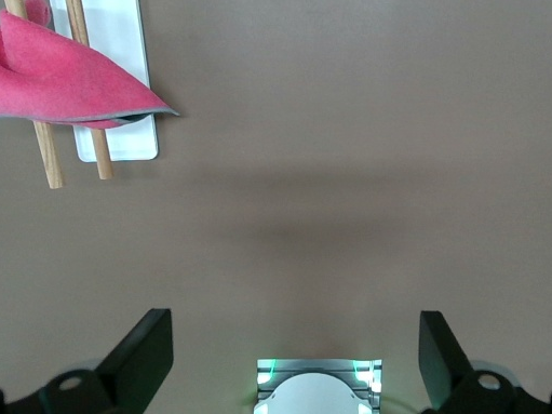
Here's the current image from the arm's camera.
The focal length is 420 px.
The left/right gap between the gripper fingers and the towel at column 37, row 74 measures 10.5 in to the left.
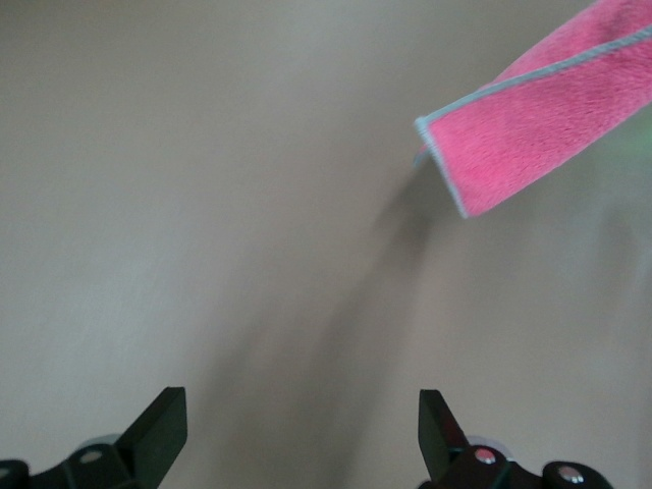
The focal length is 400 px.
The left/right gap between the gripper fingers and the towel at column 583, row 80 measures 7.1 in to the right.
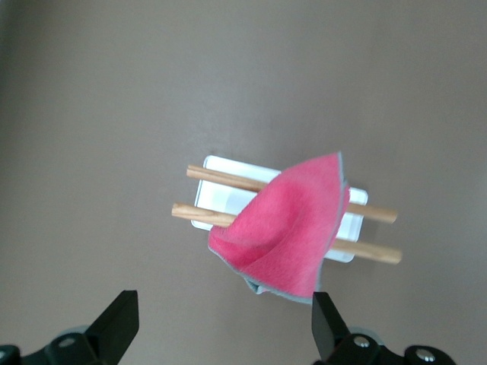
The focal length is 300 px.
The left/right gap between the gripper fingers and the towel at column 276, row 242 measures 1.6 in to the right.
